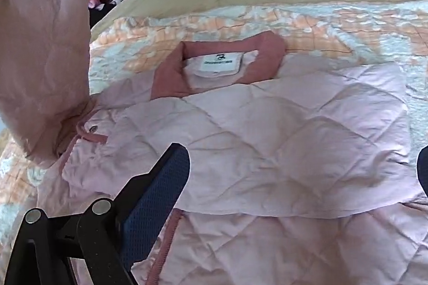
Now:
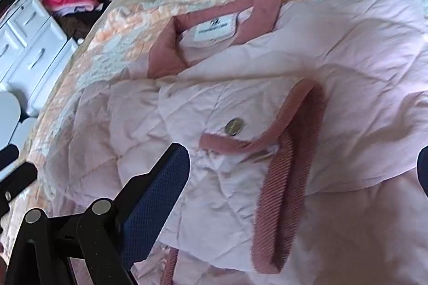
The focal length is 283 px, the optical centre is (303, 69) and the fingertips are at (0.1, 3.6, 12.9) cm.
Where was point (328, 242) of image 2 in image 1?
[302, 256]
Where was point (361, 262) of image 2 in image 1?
[329, 275]
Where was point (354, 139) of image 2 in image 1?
[334, 179]
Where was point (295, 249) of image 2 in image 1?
[274, 259]
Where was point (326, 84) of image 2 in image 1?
[318, 132]
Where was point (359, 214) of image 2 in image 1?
[330, 238]
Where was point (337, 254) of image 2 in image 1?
[309, 267]
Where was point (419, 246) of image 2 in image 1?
[378, 268]
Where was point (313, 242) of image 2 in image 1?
[289, 256]
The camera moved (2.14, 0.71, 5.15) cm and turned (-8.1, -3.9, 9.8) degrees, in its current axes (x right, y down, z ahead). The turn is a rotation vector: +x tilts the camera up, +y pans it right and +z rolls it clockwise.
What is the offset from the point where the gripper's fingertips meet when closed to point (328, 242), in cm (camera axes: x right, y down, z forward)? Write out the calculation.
Match in image 1: (302, 256)
Lens distortion: too large to triangulate
Depth ≈ 16.7 cm
Right of the camera ≈ 1.7 cm
Down from the camera ≈ 11.9 cm
Offset = (right, down, depth) - fingertips = (1.7, 11.9, 16.7) - (0.1, 3.6, 12.9) = (1.6, 8.3, 3.8) cm
If I closed now, would that point be between the fingertips? no
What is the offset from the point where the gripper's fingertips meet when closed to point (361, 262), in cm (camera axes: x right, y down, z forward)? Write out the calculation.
Match in image 1: (329, 275)
Lens distortion: too large to triangulate
Depth ≈ 14.8 cm
Right of the camera ≈ 3.7 cm
Down from the camera ≈ 12.4 cm
Offset = (right, down, depth) - fingertips = (3.7, 12.4, 14.8) - (0.1, 3.6, 12.9) = (3.6, 8.8, 1.9) cm
If I closed now, would that point be between the fingertips? no
